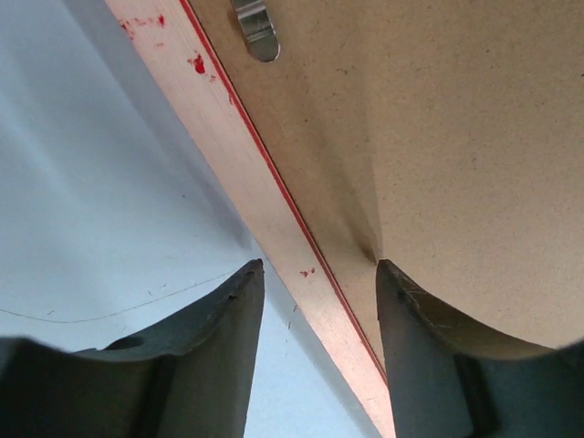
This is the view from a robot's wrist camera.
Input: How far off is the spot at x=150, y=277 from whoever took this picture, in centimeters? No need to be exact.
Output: 16
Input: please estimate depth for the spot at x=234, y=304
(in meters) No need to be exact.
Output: 0.10
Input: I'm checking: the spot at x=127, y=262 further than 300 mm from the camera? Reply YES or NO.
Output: NO
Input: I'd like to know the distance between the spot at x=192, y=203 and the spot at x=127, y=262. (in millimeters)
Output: 39
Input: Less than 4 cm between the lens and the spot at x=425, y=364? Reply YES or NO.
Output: NO
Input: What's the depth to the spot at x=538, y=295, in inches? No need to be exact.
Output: 7
